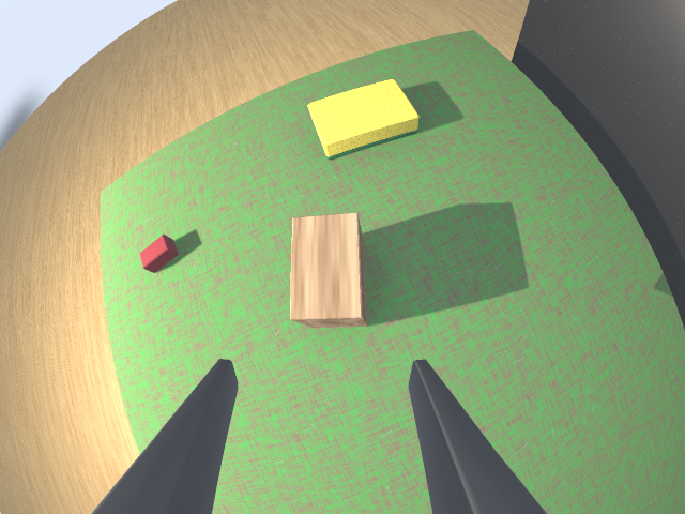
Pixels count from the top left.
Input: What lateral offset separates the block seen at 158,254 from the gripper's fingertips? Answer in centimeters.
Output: About 19.1 centimeters to the left, I think.
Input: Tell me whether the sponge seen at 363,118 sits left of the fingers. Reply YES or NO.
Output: NO
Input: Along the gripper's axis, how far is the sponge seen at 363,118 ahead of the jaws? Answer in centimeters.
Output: Approx. 25.3 centimeters.
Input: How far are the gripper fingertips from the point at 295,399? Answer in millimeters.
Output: I estimate 167 millimeters.
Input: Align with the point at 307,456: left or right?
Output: I'm going with left.
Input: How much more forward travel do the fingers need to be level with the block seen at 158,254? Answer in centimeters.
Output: Around 19.3 centimeters forward.
